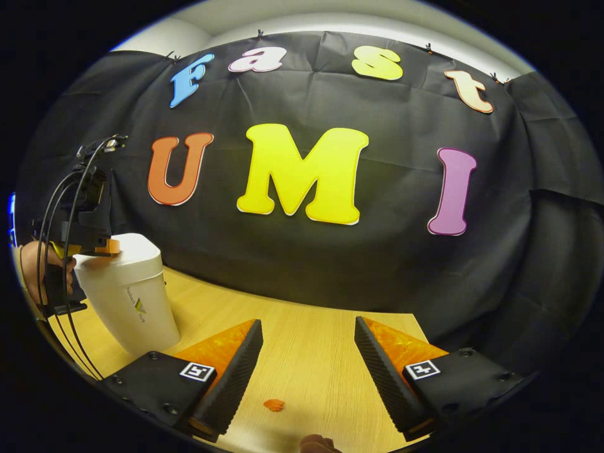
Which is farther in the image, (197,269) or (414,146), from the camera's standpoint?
(197,269)

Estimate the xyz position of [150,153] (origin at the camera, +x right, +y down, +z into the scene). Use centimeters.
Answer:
(-60.9, -33.5, 58.4)

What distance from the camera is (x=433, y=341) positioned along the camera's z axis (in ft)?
1.659

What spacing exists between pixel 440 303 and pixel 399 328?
0.173 meters

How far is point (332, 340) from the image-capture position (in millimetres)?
442

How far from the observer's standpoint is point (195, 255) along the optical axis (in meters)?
0.602

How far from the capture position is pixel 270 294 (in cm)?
60.3

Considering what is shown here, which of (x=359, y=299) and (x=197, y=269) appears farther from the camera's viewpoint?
(x=197, y=269)

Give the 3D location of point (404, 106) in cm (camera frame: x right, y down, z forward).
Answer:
(32.5, -44.5, 47.2)

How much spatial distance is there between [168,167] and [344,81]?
0.699 metres

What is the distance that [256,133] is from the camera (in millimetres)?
533

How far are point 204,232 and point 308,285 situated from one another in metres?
0.375

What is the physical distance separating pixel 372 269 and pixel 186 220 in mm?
604

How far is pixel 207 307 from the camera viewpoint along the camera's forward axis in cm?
50.9

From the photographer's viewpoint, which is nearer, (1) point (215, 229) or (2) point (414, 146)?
(2) point (414, 146)

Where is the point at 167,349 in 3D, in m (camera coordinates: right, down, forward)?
(-0.317, 0.317, 0.297)

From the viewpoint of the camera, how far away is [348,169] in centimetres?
50.2

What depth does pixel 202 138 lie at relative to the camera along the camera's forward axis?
55.5 centimetres

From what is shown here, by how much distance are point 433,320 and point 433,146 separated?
64.2cm

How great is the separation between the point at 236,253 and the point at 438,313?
704 mm

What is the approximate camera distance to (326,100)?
1.659ft
